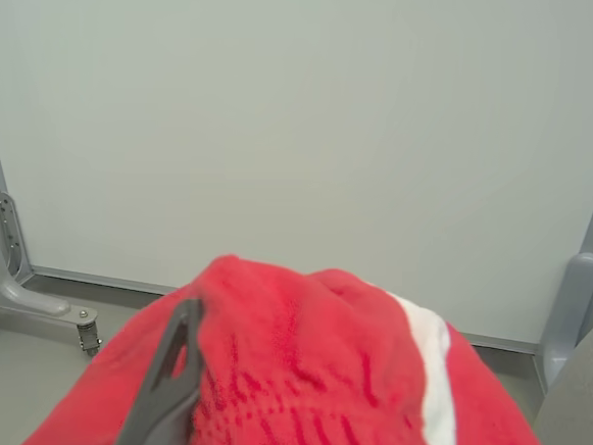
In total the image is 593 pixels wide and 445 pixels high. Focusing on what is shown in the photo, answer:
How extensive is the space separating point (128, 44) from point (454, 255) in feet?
1.886

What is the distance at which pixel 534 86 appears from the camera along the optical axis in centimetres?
68.7

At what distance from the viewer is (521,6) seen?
2.159 feet

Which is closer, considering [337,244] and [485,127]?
[485,127]

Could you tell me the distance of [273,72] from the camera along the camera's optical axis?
2.397 feet

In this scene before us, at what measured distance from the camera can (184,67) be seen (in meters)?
0.746

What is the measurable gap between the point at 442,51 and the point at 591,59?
0.162 m

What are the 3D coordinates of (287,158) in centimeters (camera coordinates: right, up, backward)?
(-1.6, 9.4, -77.3)

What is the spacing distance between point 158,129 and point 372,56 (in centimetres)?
32.8

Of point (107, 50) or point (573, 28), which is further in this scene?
point (107, 50)

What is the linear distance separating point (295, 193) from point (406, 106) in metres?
0.192

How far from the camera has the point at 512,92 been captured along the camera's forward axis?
27.35 inches

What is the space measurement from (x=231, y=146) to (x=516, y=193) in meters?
0.396

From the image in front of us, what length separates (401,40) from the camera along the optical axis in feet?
2.266

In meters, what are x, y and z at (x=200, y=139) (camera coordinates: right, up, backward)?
(-0.149, 0.130, -0.785)

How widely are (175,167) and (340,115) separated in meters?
0.270

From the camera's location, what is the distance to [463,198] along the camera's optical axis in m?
0.754

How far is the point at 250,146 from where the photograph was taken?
30.49 inches

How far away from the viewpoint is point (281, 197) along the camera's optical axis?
2.618ft

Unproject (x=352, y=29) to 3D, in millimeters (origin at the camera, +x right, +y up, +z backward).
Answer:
(67, 246, -694)
